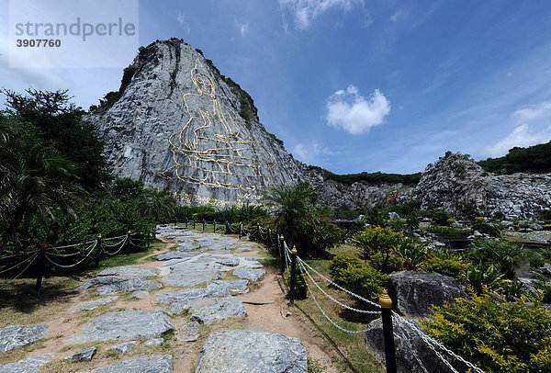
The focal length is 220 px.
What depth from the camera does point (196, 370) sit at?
295 centimetres

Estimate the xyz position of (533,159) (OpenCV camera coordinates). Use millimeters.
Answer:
(55893, -5878, 48250)

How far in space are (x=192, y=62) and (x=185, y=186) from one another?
3418 cm

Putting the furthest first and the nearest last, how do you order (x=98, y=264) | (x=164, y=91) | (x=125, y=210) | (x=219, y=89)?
1. (x=219, y=89)
2. (x=164, y=91)
3. (x=125, y=210)
4. (x=98, y=264)

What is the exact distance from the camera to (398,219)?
28219 mm

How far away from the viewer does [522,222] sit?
29531 millimetres

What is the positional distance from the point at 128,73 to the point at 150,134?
2675 cm

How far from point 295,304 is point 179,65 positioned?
56.2m

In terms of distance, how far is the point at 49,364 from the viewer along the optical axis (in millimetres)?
3012

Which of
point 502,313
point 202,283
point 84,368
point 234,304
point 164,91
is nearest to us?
point 502,313

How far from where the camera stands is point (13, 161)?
15.8 feet

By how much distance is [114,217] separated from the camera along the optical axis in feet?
36.7

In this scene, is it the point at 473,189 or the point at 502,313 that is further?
the point at 473,189

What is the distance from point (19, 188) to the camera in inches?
186

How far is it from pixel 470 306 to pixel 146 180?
36.9 metres

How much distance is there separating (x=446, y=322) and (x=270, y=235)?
30.0 feet

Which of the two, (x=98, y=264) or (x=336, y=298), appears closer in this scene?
(x=336, y=298)

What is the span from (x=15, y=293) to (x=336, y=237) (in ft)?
33.7

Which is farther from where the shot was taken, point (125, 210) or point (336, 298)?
point (125, 210)

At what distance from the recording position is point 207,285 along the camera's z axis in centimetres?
645

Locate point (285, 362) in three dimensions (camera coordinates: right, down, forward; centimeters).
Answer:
(13, 240, 303)

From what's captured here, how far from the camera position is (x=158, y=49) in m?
48.5

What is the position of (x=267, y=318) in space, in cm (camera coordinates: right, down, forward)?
(-17, 281, 475)
